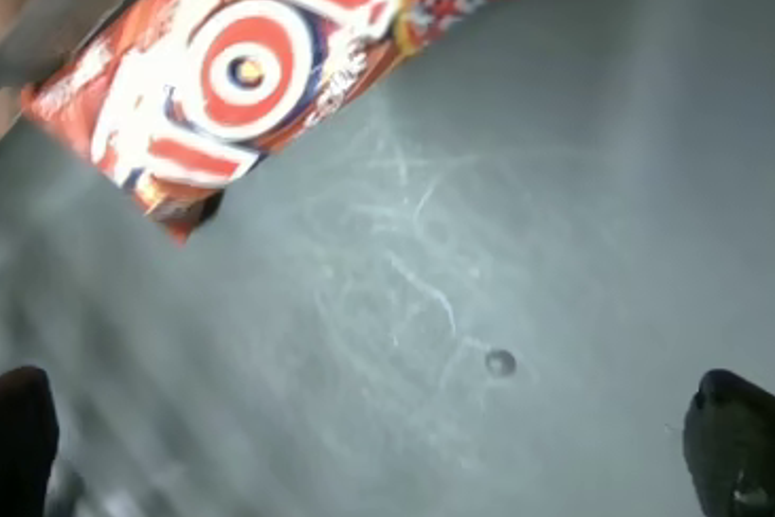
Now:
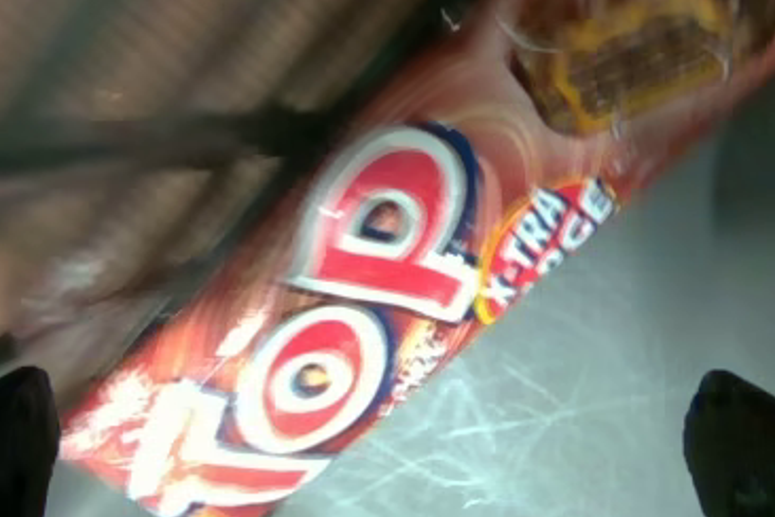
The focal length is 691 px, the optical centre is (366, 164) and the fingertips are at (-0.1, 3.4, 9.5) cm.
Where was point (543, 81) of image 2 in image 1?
out of view
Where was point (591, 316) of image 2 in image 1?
[507, 67]
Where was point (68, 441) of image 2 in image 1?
[43, 101]
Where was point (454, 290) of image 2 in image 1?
[380, 9]
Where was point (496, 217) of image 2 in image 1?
out of view
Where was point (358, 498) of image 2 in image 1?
[289, 211]
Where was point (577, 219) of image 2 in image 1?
out of view
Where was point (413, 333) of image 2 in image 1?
[338, 44]
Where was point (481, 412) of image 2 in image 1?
[400, 146]
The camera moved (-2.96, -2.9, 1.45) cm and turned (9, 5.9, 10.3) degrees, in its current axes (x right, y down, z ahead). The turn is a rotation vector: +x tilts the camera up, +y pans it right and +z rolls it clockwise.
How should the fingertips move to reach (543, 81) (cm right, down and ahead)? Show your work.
Match in image 1: out of view, so can't triangulate
Depth by eye: about 10.4 cm
Right of the camera = (x - centre x) * depth / focal length = (543 - 366) * 10.4 / 691 = 2.7 cm
Down from the camera = (y - centre y) * depth / focal length = (81 - 164) * 10.4 / 691 = -1.2 cm
From the fingertips = (right, down, depth) - fingertips = (2.7, -1.2, 10.4) - (-0.1, 3.4, 9.5) = (2.8, -4.6, 0.9) cm
Between the fingers? no
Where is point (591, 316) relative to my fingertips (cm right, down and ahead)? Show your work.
Match in image 1: (507, 67)
Lens distortion: small
Without the rotation = (507, 67) rotated by (-9, -5.9, -10.3) degrees = (424, 160)
Shift in x = 424 - 591 = -167 px
Pixels from centre = 424 - 366 = 58 px
Depth = (focal length * move right - pixels from centre * move ahead) / shift = (691 * (-2.96) - 58 * 1.45) / (-167) = (-2045.36 - 84.1) / (-167) = -2129.46 / (-167) = 12.8 cm
Right of the camera = (x - centre x) * depth / focal length = (591 - 366) * 12.8 / 691 = 4.2 cm
Down from the camera = (y - centre y) * depth / focal length = (316 - 164) * 12.8 / 691 = 2.8 cm
From the fingertips = (right, down, depth) - fingertips = (4.2, 2.8, 12.8) - (-0.1, 3.4, 9.5) = (4.3, -0.6, 3.3) cm
Between the fingers? no
